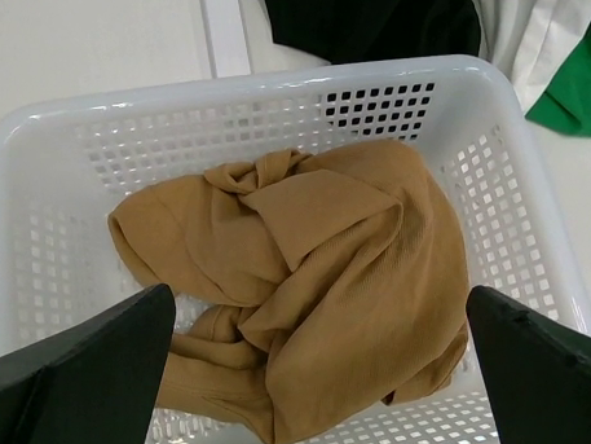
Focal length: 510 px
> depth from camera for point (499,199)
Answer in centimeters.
35.1 cm.
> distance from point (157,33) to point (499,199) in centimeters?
32.9 cm.
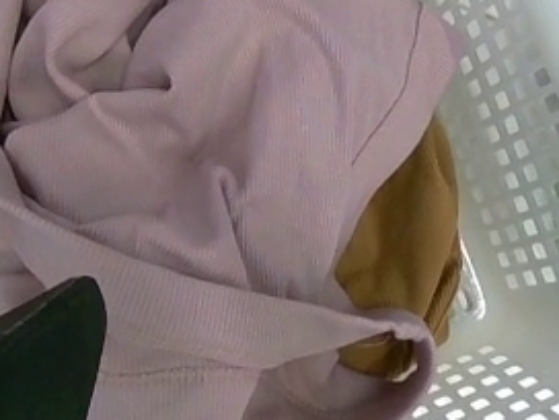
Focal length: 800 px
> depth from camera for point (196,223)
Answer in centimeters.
25.7 cm.
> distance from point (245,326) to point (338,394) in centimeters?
6.9 cm.
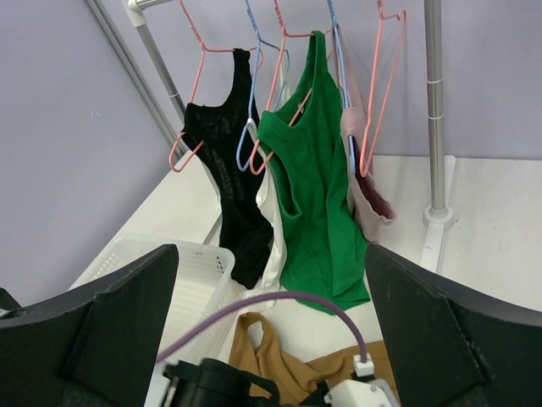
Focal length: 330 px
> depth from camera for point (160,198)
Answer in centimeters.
103.3 cm.
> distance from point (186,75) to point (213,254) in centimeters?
56.4 cm.
